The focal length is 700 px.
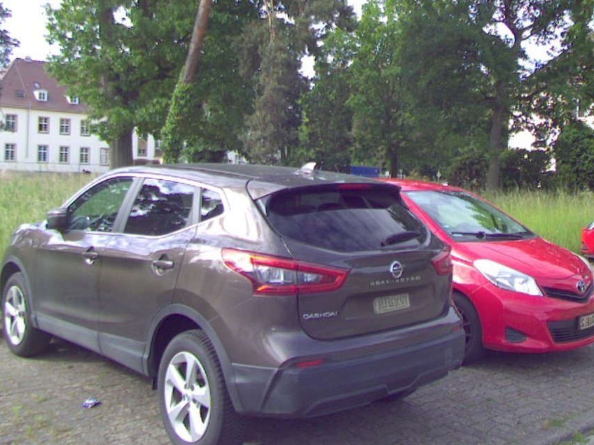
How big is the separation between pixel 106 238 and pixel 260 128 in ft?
73.1

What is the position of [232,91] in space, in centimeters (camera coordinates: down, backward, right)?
(-554, -3017, -283)

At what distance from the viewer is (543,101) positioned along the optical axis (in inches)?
1523

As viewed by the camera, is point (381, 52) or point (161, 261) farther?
point (381, 52)

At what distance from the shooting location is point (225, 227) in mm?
3865

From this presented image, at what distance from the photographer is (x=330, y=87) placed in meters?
55.5

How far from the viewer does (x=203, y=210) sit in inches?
161

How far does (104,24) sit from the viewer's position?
95.4ft

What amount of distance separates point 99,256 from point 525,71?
3650cm

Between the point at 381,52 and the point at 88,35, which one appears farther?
the point at 381,52

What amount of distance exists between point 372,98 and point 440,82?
67.6ft

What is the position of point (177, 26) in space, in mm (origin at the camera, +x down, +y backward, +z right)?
(-7711, -28143, -4875)

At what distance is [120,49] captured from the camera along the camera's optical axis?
33.2 metres

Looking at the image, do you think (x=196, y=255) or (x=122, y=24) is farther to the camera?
(x=122, y=24)

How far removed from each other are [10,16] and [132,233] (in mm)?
42077

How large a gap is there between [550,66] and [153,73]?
19171 millimetres

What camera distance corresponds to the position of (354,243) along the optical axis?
3.90 meters

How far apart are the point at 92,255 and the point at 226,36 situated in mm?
24071

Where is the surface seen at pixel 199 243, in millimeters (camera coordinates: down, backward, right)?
(106, -3858, -535)

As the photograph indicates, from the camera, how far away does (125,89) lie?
32013 millimetres

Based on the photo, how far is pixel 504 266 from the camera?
5.62 metres

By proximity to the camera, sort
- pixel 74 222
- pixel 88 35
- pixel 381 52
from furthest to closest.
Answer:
pixel 381 52 > pixel 88 35 > pixel 74 222

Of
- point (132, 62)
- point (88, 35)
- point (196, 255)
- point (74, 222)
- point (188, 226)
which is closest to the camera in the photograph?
point (196, 255)
